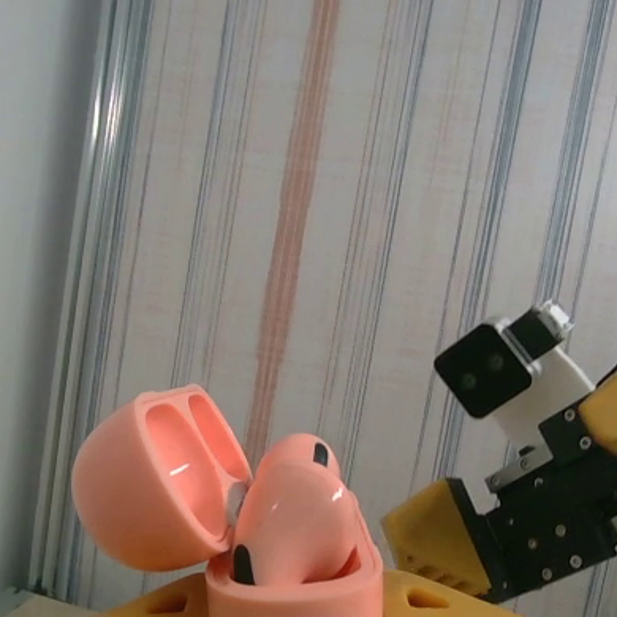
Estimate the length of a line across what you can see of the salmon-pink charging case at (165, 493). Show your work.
Physical size ≈ 2.2 cm
Edge pixels: (123, 407), (200, 563)
Apparent size = √((200 - 123)² + (563 - 407)²) = 174 px
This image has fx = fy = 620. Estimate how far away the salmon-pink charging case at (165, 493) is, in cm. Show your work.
Distance = focal length × physical size / apparent size = 620 × 2.2 / 174 = 7.8 cm
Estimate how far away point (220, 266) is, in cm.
76.5
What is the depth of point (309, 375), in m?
0.750
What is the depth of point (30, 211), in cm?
76.8
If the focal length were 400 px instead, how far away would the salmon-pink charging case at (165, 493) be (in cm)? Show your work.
Distance = focal length × physical size / apparent size = 400 × 2.2 / 174 = 5.1 cm
